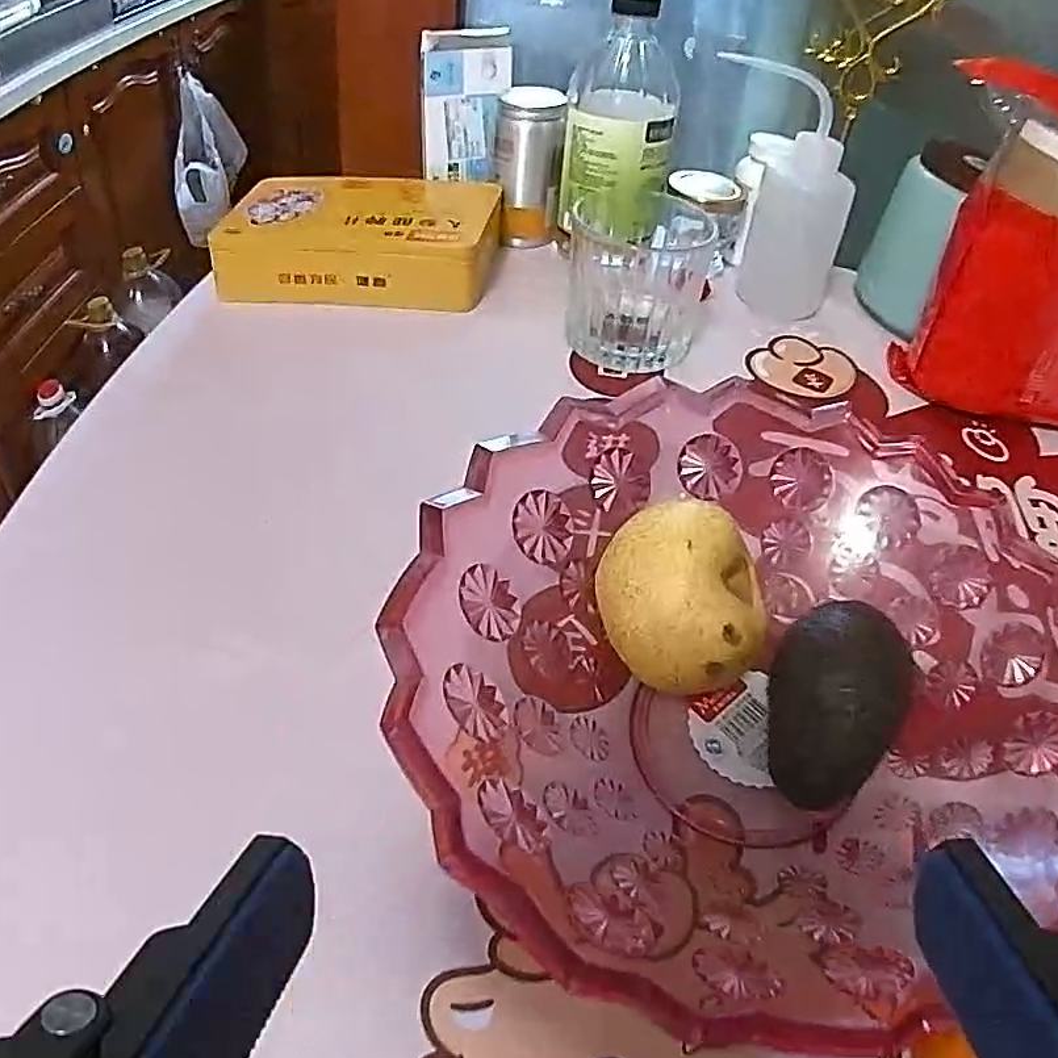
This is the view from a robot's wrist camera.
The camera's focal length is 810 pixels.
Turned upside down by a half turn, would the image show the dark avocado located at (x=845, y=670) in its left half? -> Yes
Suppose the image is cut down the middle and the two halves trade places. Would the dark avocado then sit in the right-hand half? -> No
